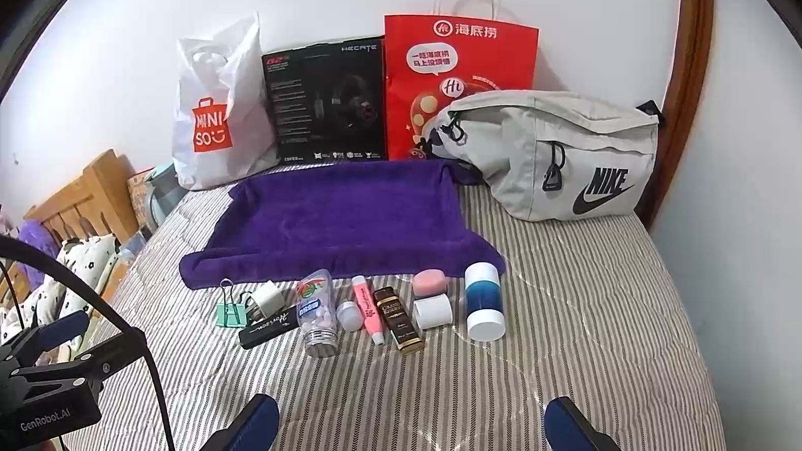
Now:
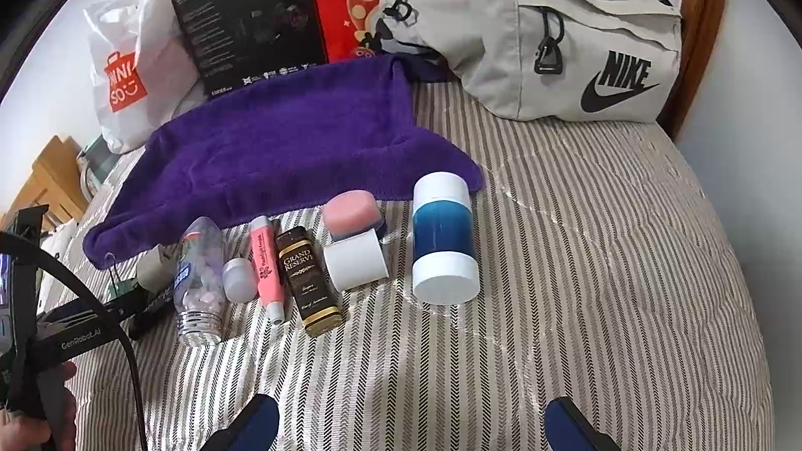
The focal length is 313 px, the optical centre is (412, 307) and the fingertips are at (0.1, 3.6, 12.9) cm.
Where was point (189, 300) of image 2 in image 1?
[316, 325]
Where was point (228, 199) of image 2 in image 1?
[337, 260]
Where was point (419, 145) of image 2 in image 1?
[469, 243]
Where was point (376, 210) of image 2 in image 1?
[445, 282]
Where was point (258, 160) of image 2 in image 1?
[343, 231]
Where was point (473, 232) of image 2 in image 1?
[500, 298]
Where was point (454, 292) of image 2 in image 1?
[490, 333]
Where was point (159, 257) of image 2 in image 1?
[277, 289]
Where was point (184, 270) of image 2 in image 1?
[311, 304]
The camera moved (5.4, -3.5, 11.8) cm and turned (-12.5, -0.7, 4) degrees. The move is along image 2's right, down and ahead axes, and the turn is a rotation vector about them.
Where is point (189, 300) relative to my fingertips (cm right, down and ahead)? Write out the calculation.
Match in image 1: (316, 325)
Lens distortion: too large to triangulate
Estimated depth ≈ 15.6 cm
Right of the camera ≈ -13.7 cm
Down from the camera ≈ -0.4 cm
From the fingertips = (right, down, depth) − fingertips = (-13.7, -0.4, 15.6) − (0.1, 3.6, 12.9) = (-13.8, -4.0, 2.7) cm
Between the fingers? no
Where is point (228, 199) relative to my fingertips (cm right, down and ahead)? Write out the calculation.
Match in image 1: (337, 260)
Lens distortion: too large to triangulate
Estimated depth ≈ 19.5 cm
Right of the camera ≈ -13.8 cm
Down from the camera ≈ -8.1 cm
From the fingertips = (right, down, depth) − fingertips = (-13.8, -8.1, 19.5) − (0.1, 3.6, 12.9) = (-13.9, -11.7, 6.6) cm
Between the fingers? no
